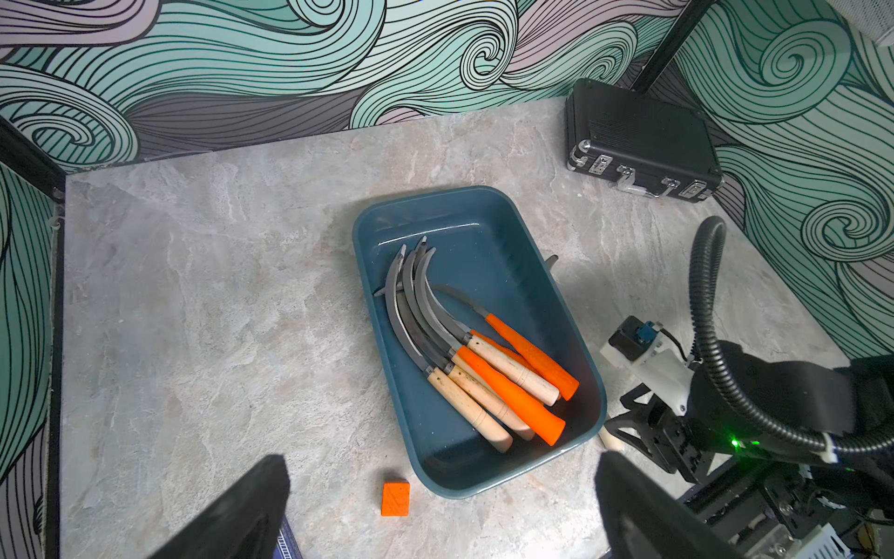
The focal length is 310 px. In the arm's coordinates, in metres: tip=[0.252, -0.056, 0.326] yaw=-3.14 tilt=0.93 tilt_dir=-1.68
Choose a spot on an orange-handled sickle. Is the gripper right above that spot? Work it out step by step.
Orange-handled sickle: pixel (547, 367)
Where the gripper would land: (402, 451)
Gap right in the image ~ 0.186 m
Gap up in the image ~ 0.092 m
Image right, in the arm's axes = (cos(yaw), sin(yaw)) = (cos(-3.14), sin(-3.14)) = (-1.000, -0.002)
Image up, in the arm's axes = (-sin(yaw), cos(yaw)) = (0.002, -1.000)
Move = gap right * image right + gap up * image up = 0.186 * (-1.000, -0.002) + 0.092 * (0.002, -1.000) = (-0.186, -0.092) m
New position = tip + move = (0.252, -0.056) + (-0.186, -0.092) = (0.066, -0.148) m
Distance to move = sqrt((-0.186)**2 + (-0.092)**2) = 0.208 m
Lined up (within 0.02 m)? 0.208 >= 0.02, so no
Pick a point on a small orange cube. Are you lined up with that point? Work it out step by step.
Small orange cube: pixel (396, 492)
Where the gripper would land: (402, 451)
Gap right in the image ~ -0.007 m
Gap up in the image ~ -0.037 m
Image right, in the arm's axes = (cos(yaw), sin(yaw)) = (cos(-3.14), sin(-3.14)) = (-1.000, -0.002)
Image up, in the arm's axes = (-sin(yaw), cos(yaw)) = (0.002, -1.000)
Move = gap right * image right + gap up * image up = -0.007 * (-1.000, -0.002) + (-0.037) * (0.002, -1.000) = (0.007, 0.037) m
New position = tip + move = (0.252, -0.056) + (0.007, 0.037) = (0.259, -0.019) m
Distance to move = sqrt(0.007**2 + 0.037**2) = 0.038 m
Lined up (within 0.02 m)? 0.038 >= 0.02, so no
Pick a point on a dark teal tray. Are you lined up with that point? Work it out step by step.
Dark teal tray: pixel (489, 261)
Where the gripper would land: (402, 451)
Gap right in the image ~ 0.123 m
Gap up in the image ~ 0.254 m
Image right, in the arm's axes = (cos(yaw), sin(yaw)) = (cos(-3.14), sin(-3.14)) = (-1.000, -0.002)
Image up, in the arm's axes = (-sin(yaw), cos(yaw)) = (0.002, -1.000)
Move = gap right * image right + gap up * image up = 0.123 * (-1.000, -0.002) + 0.254 * (0.002, -1.000) = (-0.122, -0.254) m
New position = tip + move = (0.252, -0.056) + (-0.122, -0.254) = (0.130, -0.310) m
Distance to move = sqrt((-0.122)**2 + (-0.254)**2) = 0.282 m
Lined up (within 0.02 m)? 0.282 >= 0.02, so no
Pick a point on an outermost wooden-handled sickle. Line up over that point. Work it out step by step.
Outermost wooden-handled sickle: pixel (463, 404)
Where the gripper would land: (402, 451)
Gap right in the image ~ 0.075 m
Gap up in the image ~ 0.050 m
Image right, in the arm's axes = (cos(yaw), sin(yaw)) = (cos(-3.14), sin(-3.14)) = (-1.000, -0.002)
Image up, in the arm's axes = (-sin(yaw), cos(yaw)) = (0.002, -1.000)
Move = gap right * image right + gap up * image up = 0.075 * (-1.000, -0.002) + 0.050 * (0.002, -1.000) = (-0.075, -0.050) m
New position = tip + move = (0.252, -0.056) + (-0.075, -0.050) = (0.177, -0.106) m
Distance to move = sqrt((-0.075)**2 + (-0.050)**2) = 0.090 m
Lined up before the move (within 0.02 m)? 0.090 >= 0.02, so no
